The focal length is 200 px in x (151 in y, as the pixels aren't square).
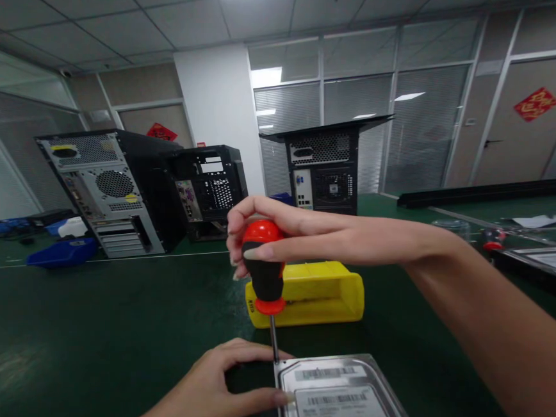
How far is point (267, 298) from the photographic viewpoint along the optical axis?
15.7 centimetres

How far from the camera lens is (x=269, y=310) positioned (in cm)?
16.3

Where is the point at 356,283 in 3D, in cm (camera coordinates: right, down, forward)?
(9.8, 12.5, 26.1)

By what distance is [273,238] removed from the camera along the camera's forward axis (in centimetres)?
13.8

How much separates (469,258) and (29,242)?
1.36m

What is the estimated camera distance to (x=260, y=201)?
141 mm

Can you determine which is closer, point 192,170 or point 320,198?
point 320,198

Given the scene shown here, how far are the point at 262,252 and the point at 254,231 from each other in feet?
0.07

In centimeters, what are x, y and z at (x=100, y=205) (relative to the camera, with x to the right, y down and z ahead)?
(-45.4, -1.1, 47.0)

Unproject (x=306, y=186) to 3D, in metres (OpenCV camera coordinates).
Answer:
(0.074, -0.079, 0.549)

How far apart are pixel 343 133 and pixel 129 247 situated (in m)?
0.68

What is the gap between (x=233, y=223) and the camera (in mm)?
135

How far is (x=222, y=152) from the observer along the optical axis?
49.3cm

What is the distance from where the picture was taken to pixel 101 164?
1.419 ft

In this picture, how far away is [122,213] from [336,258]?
0.58 metres

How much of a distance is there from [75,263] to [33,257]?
126 mm

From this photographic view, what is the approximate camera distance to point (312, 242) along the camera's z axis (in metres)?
0.11

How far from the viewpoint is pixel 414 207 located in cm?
81.8

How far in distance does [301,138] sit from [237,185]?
0.23 metres
